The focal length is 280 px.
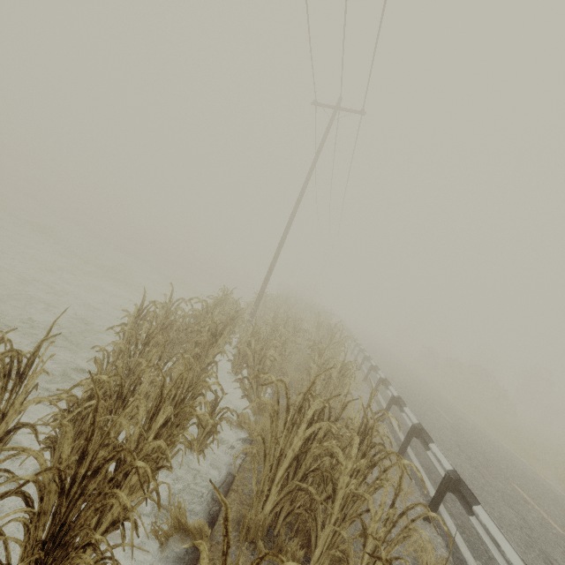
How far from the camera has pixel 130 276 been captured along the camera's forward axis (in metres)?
13.5

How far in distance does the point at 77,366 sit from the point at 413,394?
14655mm

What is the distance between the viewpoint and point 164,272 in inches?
720

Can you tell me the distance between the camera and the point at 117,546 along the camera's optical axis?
2414 mm

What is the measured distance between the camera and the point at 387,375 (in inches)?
649

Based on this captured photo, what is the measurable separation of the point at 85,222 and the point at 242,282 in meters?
17.9

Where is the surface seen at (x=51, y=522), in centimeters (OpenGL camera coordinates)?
(-154, -160, -188)

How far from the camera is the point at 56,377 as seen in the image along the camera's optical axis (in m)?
4.88

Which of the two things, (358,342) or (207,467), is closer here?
(207,467)

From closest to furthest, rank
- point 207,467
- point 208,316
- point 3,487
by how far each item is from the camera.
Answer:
point 3,487
point 207,467
point 208,316

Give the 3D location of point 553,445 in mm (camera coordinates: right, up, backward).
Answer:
(20000, -12000, -20812)

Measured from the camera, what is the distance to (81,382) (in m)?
2.48

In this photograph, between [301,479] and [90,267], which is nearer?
[301,479]

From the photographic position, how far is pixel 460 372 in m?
29.9

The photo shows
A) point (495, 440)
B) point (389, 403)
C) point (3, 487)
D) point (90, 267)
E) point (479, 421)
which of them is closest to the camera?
point (3, 487)

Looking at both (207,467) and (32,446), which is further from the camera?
(207,467)

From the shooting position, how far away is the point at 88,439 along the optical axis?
1972 millimetres

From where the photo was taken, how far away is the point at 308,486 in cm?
318

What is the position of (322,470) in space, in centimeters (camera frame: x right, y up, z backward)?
(45, -211, -316)
